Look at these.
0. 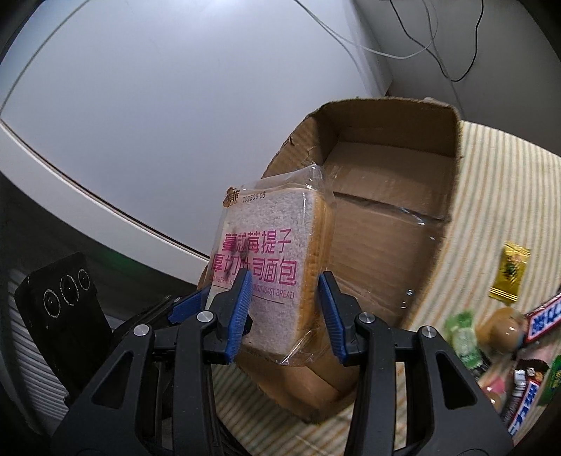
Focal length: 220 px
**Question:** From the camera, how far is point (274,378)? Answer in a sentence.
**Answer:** Seen from the camera, point (274,378) lies at a depth of 12.8 cm.

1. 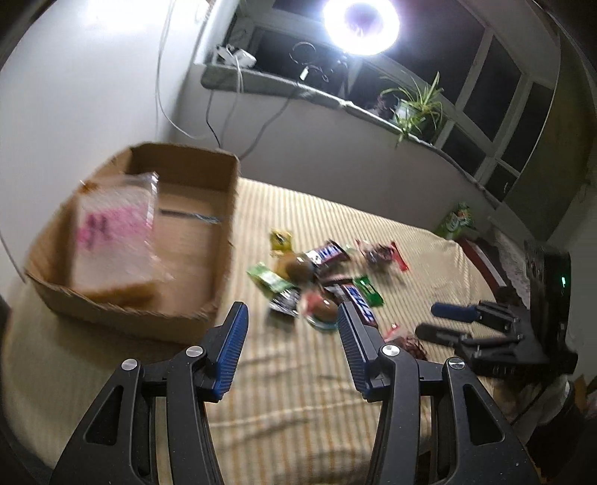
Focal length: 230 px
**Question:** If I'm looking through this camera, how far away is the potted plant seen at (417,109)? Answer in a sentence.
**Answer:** The potted plant seen at (417,109) appears at a camera distance of 60.6 cm.

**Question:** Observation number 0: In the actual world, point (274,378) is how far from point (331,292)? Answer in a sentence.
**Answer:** The distance of point (274,378) from point (331,292) is about 9.1 cm.

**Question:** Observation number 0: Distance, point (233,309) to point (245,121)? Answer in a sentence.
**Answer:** The vector from point (233,309) to point (245,121) has a length of 24.3 cm.

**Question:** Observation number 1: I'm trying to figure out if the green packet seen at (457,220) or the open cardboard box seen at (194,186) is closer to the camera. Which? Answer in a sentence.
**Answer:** Looking at the green packet seen at (457,220) and the open cardboard box seen at (194,186), what sits nearer the lens is the open cardboard box.

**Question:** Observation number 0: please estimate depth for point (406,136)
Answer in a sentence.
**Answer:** The photo places point (406,136) at a depth of 19.0 cm.

